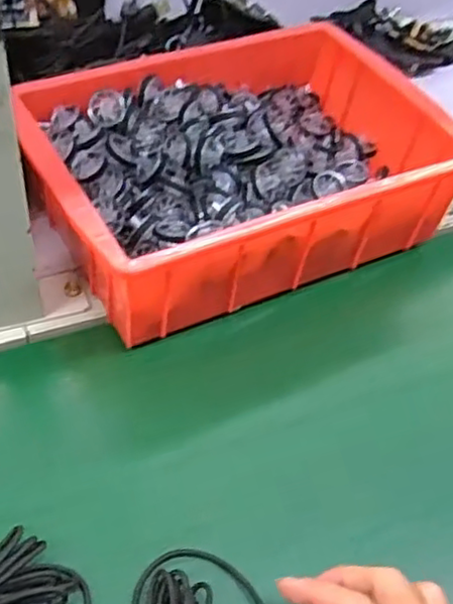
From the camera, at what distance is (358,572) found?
333 mm

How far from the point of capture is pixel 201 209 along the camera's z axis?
1.545 ft

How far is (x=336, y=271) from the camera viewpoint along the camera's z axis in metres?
0.51

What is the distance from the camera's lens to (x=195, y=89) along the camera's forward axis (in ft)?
1.75

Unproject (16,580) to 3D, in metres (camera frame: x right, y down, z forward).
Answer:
(-0.109, 0.145, 0.318)

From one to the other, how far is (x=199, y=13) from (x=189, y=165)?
246 mm

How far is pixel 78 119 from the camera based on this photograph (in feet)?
1.62

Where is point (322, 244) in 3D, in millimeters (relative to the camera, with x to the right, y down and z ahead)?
(65, -37, 477)

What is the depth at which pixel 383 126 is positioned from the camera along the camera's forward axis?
567mm

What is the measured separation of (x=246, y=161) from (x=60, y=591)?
317mm

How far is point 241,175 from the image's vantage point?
0.49 m

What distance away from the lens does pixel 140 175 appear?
490 mm

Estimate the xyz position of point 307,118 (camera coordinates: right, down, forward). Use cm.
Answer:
(6.4, -14.6, 58.1)

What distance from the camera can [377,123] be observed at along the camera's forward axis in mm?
571
